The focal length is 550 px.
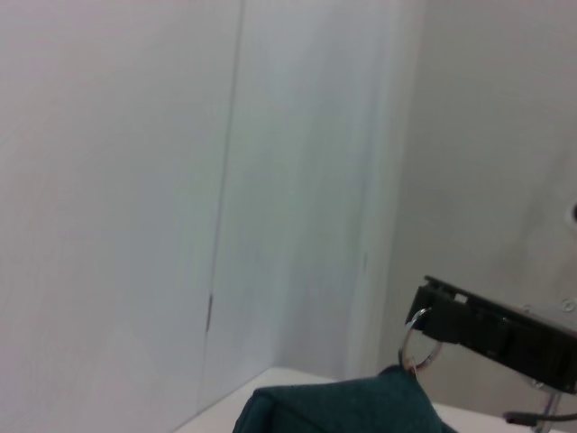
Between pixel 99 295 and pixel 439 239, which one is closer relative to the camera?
pixel 99 295

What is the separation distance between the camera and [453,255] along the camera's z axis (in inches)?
65.32

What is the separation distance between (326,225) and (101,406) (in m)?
0.619

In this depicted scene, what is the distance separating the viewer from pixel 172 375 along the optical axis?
0.598 m

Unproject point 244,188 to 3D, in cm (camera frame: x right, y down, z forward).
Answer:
(-4.8, -4.0, 69.8)

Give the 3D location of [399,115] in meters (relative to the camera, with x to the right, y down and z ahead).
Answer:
(0.326, -0.291, 1.535)

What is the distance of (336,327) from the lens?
121.8 cm

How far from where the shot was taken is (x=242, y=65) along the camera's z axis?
65.0cm

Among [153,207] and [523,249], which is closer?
[153,207]

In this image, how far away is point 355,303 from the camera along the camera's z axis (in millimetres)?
1354

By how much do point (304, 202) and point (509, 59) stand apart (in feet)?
3.362

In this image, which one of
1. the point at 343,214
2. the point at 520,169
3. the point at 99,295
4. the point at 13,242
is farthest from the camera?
the point at 520,169

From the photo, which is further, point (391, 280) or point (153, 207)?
point (391, 280)

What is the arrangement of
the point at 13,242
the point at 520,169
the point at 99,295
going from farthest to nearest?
the point at 520,169, the point at 99,295, the point at 13,242

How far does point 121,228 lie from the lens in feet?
1.595

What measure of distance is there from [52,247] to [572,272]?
4.979 feet

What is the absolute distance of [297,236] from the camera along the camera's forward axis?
896 millimetres

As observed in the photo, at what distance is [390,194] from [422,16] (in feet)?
1.817

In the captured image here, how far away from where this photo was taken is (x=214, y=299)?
664 mm

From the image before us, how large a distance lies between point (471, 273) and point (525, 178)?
1.038ft

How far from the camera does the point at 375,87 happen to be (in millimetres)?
1250

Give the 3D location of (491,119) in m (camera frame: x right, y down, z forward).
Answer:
(0.611, -0.292, 1.617)

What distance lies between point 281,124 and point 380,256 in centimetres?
84.8
